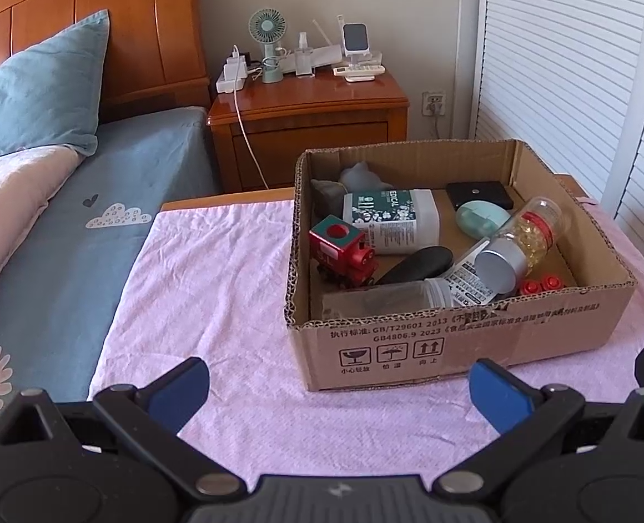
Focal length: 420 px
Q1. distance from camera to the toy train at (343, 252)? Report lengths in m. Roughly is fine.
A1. 0.31

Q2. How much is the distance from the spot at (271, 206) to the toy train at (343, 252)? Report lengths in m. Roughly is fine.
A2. 0.19

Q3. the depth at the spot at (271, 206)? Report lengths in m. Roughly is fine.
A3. 0.48

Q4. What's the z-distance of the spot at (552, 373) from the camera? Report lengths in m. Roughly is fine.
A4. 0.28

